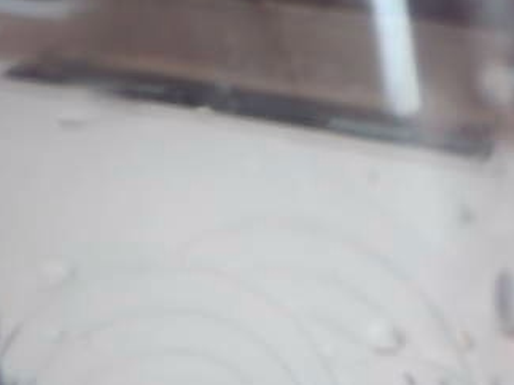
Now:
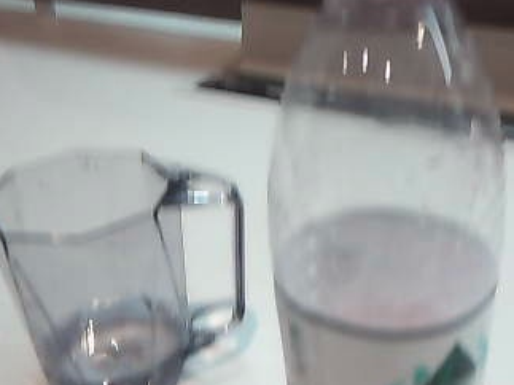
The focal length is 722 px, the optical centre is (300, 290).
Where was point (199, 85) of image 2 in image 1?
[8, 73]
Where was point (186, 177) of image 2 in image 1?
out of view
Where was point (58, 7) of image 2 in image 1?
out of view
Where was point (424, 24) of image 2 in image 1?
out of view
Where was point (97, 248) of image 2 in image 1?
out of view
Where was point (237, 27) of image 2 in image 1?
[65, 8]
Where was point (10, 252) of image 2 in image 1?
out of view
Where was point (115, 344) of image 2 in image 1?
out of view
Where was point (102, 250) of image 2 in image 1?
out of view
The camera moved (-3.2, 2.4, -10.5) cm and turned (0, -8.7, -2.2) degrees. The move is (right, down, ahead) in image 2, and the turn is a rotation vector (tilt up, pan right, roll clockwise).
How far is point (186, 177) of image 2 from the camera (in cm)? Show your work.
Match in image 1: out of view, so can't triangulate
Depth ≈ 31.7 cm
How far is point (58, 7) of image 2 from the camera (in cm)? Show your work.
Match in image 1: out of view, so can't triangulate
Depth ≈ 89.5 cm
